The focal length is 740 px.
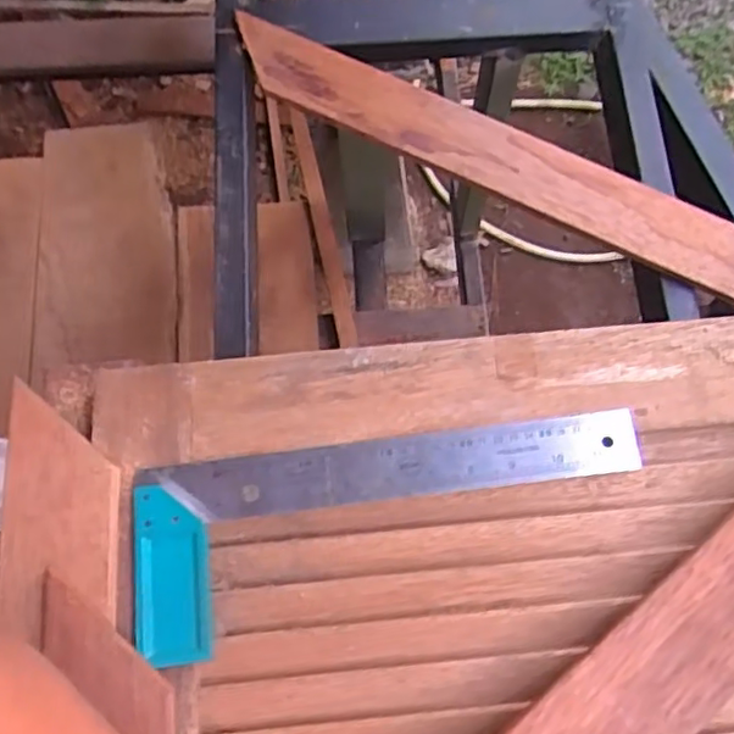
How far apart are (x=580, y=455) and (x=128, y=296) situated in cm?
76.7

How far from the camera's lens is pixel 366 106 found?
65.0cm

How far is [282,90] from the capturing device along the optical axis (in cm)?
64.6

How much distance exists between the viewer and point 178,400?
1.547 ft

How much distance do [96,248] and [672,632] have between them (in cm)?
91.4

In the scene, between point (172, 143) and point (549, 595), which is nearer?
point (549, 595)

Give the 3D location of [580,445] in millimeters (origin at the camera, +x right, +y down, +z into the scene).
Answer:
(131, 48, 449)

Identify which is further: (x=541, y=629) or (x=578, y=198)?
(x=578, y=198)

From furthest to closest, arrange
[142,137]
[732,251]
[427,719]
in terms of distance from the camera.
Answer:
[142,137] → [732,251] → [427,719]

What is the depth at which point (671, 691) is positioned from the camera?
0.39 m

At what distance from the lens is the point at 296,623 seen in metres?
0.45

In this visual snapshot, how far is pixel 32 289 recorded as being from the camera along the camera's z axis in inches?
41.42

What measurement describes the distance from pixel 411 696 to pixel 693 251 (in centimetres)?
40.2

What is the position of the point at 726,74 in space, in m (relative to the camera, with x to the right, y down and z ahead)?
(0.911, -0.741, 1.809)

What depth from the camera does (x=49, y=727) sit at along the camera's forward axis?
22.2 cm

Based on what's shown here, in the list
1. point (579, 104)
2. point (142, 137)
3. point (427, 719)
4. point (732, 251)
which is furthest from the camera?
point (579, 104)

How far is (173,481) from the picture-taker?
451mm

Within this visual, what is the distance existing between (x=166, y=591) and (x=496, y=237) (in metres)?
1.51

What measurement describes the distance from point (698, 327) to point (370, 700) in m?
0.30

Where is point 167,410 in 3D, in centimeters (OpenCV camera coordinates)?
(-12.5, 2.7, 47.0)

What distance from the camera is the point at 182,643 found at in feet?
1.38

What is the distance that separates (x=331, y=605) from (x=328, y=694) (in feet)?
0.16

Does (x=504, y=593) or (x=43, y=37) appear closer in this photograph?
(x=504, y=593)
